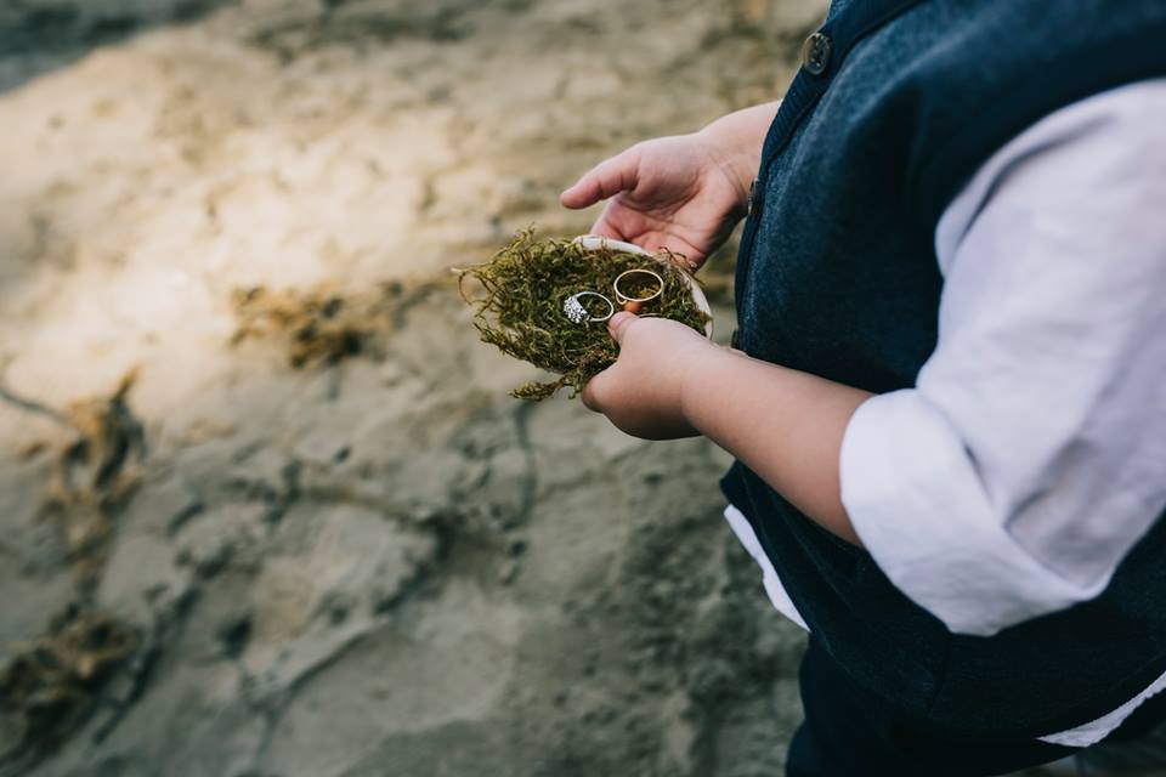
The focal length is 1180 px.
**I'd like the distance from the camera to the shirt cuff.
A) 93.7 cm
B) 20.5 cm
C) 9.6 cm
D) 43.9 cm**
D)

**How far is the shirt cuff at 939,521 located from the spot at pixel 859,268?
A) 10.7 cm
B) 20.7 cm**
A)

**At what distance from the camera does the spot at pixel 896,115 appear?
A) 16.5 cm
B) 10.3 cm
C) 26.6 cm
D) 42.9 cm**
D)

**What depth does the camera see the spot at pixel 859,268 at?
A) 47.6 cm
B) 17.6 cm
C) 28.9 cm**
A)

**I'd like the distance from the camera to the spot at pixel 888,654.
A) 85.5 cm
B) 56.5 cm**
B)

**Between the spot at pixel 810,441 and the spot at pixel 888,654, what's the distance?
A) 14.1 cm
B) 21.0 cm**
A)

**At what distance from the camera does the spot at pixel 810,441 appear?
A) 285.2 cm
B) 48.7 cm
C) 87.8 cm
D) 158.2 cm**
B)

